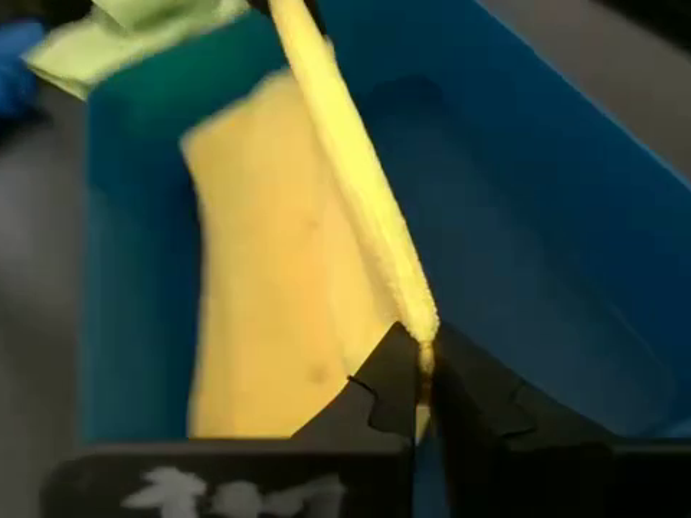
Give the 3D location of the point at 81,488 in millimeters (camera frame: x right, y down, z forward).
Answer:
(-21, 18, 38)

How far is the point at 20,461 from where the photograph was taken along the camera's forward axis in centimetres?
22.7

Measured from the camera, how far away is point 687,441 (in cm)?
3.4

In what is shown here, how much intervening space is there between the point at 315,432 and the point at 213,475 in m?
0.024

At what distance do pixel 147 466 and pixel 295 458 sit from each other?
0.012 metres

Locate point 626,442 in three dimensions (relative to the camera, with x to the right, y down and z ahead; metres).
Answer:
(0.022, 0.014, 0.034)

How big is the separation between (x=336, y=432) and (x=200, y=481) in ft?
0.083

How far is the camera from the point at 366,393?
7.0 centimetres

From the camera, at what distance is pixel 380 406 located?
6.6 centimetres

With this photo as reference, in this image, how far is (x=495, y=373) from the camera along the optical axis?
0.075 meters

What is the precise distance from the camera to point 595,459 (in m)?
0.036

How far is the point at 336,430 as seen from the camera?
0.060 metres

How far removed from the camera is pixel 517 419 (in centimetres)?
6.1

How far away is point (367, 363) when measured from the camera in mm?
82

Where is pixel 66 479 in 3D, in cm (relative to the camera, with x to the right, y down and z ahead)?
(-2.2, 1.7, 3.8)
